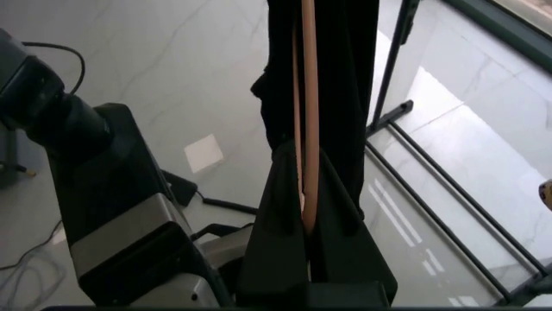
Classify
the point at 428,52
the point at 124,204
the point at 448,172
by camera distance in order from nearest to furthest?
1. the point at 124,204
2. the point at 448,172
3. the point at 428,52

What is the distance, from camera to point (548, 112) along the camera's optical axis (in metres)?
1.06

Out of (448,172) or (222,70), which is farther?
(222,70)

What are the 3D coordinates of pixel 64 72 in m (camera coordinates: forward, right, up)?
(1.595, -1.205, 0.484)

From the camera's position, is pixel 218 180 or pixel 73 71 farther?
pixel 73 71

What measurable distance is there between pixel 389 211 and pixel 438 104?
51.4 cm

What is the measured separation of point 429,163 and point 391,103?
304 mm

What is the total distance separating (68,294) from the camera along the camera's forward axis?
102.8cm

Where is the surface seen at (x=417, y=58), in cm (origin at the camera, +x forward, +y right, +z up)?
(126.6, 66.1, 45.1)

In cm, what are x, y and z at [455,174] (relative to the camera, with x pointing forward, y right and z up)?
(101.2, 67.1, -6.7)

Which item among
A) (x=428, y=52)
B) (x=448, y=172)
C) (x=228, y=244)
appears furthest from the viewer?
(x=428, y=52)

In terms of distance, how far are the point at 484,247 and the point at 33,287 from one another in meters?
1.63

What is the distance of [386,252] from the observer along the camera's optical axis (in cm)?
94.0

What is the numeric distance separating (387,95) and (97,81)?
4.945ft

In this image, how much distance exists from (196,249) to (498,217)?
3.363 feet

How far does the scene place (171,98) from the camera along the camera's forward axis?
4.581 feet

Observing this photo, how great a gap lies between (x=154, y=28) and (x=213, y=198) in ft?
3.79

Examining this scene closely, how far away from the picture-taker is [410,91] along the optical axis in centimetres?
119.7

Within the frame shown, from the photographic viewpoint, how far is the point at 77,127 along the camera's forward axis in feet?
1.28

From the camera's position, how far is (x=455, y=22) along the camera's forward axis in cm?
131.8

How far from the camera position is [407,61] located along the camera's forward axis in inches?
49.90

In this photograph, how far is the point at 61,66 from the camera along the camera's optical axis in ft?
5.33

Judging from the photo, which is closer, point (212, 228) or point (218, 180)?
point (212, 228)
